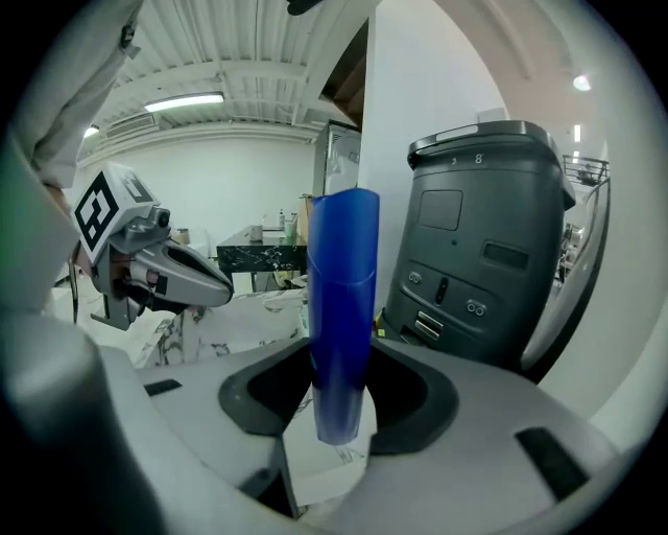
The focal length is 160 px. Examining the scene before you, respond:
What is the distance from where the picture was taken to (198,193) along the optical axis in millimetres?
2351

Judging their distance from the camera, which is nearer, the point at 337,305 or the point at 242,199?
the point at 337,305

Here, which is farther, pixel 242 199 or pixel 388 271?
pixel 242 199

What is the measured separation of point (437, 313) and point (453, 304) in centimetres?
6.5

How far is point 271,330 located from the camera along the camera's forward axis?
452 mm

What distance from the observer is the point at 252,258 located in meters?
0.781

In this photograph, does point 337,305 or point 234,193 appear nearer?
point 337,305

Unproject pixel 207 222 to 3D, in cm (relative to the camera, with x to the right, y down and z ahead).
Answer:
(-263.5, -82.0, 256.9)

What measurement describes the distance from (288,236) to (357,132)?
1.345m

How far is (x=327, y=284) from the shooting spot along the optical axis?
60 mm

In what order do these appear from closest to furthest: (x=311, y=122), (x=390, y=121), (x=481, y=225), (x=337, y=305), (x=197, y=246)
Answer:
(x=337, y=305)
(x=481, y=225)
(x=390, y=121)
(x=311, y=122)
(x=197, y=246)

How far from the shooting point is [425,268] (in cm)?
50.2

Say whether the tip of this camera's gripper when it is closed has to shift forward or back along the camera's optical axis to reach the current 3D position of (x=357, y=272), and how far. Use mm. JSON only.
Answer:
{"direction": "back", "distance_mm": 48}

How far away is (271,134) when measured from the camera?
2.418 m

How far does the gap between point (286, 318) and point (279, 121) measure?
3.589 metres

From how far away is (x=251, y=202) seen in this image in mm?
2789

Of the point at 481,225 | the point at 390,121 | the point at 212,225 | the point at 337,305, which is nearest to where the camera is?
the point at 337,305

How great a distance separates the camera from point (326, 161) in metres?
1.392

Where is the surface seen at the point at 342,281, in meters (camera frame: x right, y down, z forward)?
(0.002, 0.007, 0.059)

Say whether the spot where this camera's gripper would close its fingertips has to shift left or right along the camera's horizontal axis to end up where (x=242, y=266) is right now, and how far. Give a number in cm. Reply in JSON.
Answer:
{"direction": "left", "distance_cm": 51.3}

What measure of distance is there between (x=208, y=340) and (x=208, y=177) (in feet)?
11.423

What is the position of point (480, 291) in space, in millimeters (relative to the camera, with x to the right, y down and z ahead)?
(379, 75, 335)

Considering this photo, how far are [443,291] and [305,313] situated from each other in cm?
42.2

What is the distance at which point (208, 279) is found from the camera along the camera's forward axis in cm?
13.3

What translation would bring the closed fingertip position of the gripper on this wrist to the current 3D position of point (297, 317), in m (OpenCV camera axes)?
(-0.121, 0.117, 0.367)

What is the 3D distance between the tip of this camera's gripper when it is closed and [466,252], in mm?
453

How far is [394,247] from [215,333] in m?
0.857
